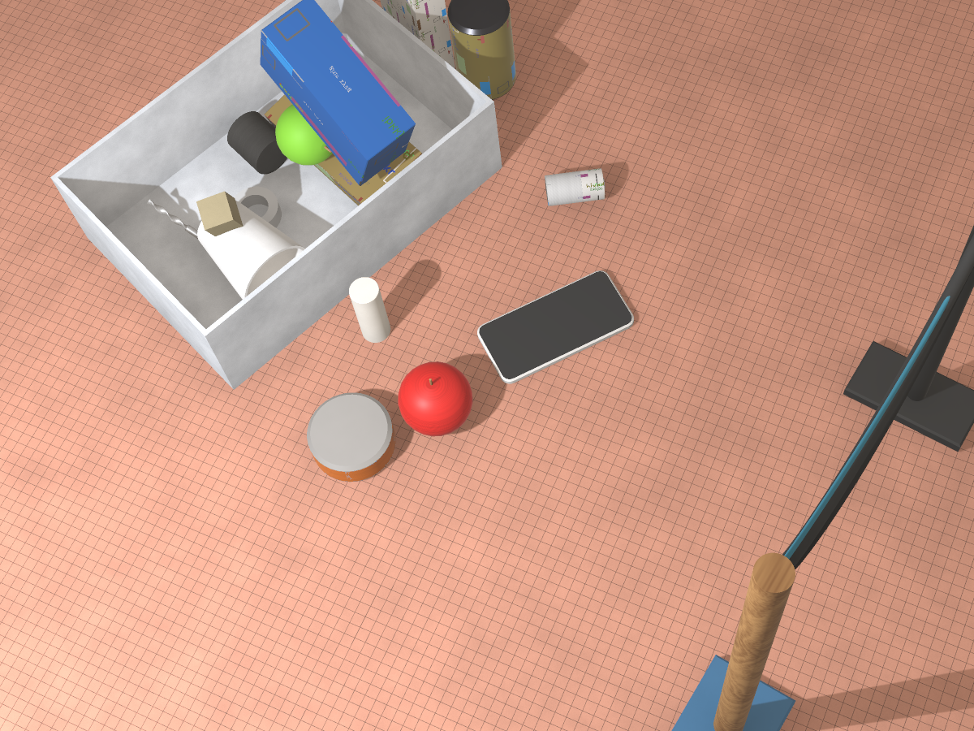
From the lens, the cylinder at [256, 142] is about 1.60 meters away.
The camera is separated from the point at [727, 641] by 1.37 meters.
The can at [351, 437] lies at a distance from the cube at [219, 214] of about 0.26 meters.
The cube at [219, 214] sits 1.49 meters from the camera.
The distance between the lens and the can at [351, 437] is 1.46 meters.
